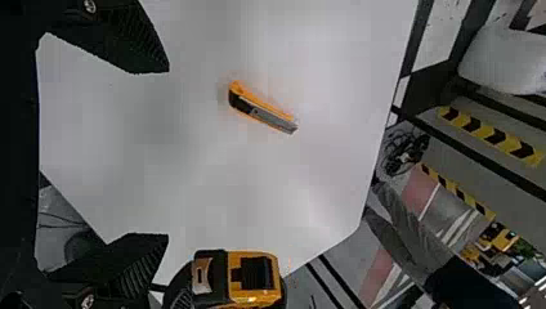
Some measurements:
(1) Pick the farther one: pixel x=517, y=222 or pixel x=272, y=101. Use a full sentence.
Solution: Out of pixel x=517, y=222 and pixel x=272, y=101, the one further from the camera is pixel x=517, y=222.
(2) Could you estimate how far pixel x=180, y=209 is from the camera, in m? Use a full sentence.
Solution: By my estimate, pixel x=180, y=209 is 0.46 m from the camera.
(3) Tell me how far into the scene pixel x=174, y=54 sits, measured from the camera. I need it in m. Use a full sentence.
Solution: The depth of pixel x=174, y=54 is 0.31 m.
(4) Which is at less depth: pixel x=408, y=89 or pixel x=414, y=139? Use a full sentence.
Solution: Out of pixel x=408, y=89 and pixel x=414, y=139, closest to the camera is pixel x=408, y=89.
